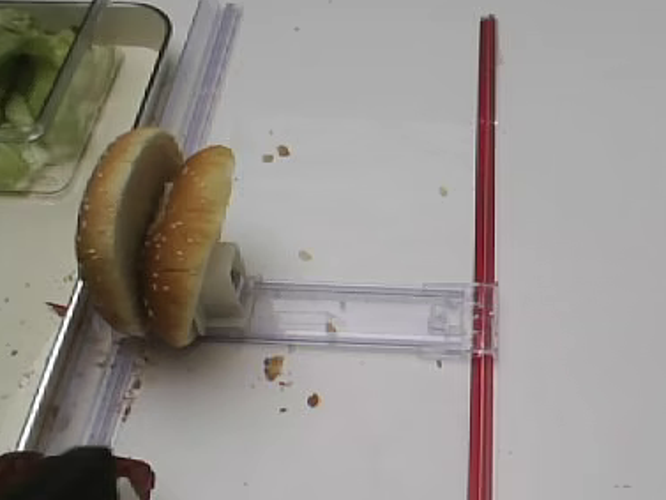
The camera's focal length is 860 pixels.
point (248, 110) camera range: 50.7 cm
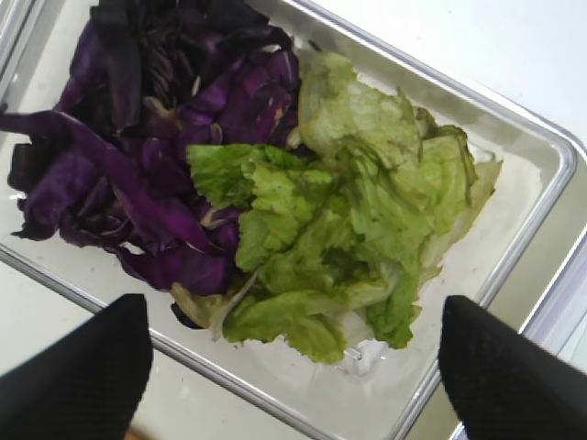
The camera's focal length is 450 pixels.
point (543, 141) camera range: 18.2 cm
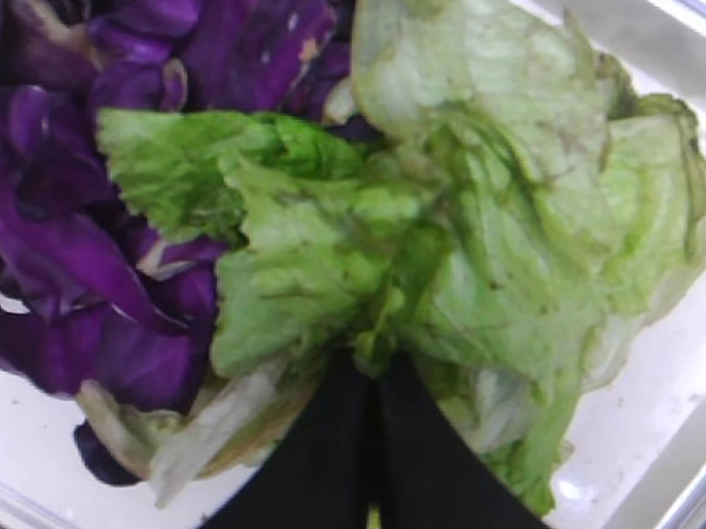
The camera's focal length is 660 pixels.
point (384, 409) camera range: 9.6 cm
